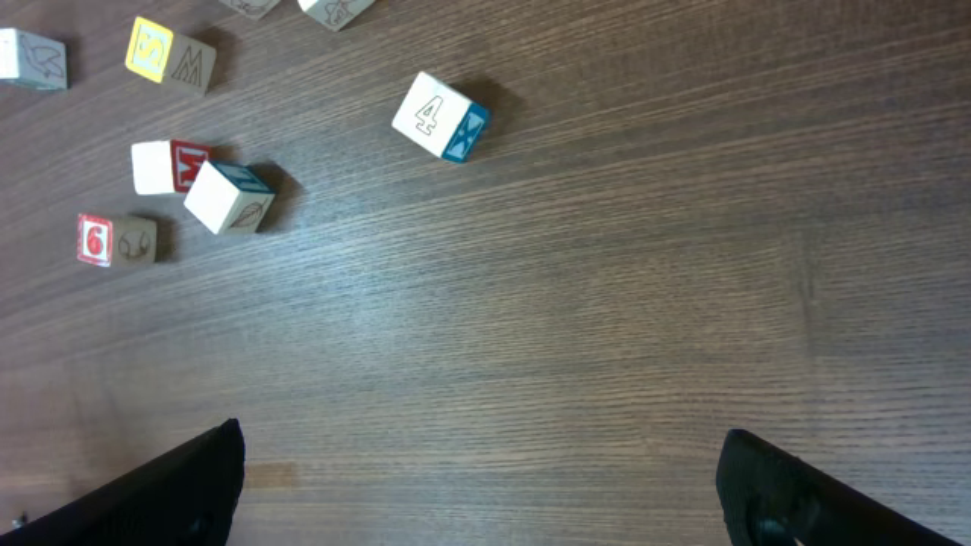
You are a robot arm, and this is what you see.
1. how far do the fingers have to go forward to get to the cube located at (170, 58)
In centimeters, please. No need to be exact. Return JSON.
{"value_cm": 23}
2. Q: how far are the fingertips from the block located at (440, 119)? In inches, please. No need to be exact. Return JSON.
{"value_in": 7}
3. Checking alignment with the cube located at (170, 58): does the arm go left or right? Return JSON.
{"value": "left"}
